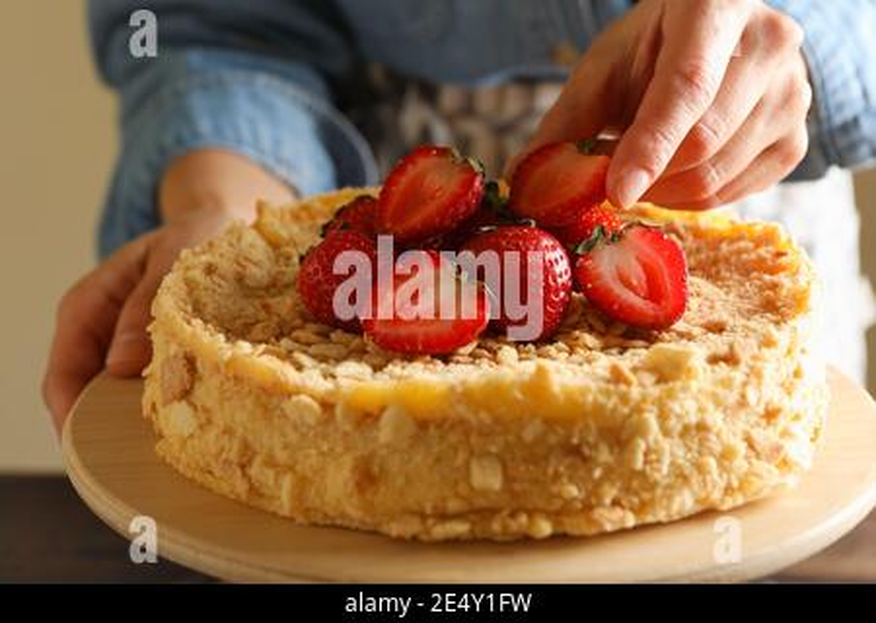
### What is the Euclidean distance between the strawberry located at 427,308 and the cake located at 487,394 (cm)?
4.9

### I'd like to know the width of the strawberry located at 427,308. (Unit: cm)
3.3

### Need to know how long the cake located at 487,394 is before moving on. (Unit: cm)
21.2

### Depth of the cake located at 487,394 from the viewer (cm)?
62.1

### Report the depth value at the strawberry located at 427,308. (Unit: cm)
65.9

